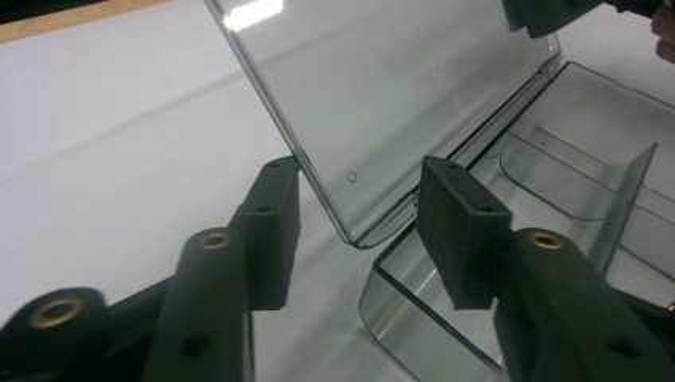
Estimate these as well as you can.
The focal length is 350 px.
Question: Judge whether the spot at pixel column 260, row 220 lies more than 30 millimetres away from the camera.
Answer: yes

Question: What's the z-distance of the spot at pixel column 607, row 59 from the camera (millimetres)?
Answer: I'd estimate 309 millimetres.

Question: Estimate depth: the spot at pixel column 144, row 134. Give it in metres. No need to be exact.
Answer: Looks like 0.18 metres.

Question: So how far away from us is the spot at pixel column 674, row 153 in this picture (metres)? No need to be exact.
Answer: Its depth is about 0.18 metres.

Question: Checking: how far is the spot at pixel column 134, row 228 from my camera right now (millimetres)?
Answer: 146 millimetres.

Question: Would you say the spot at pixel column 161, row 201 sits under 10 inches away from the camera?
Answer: yes

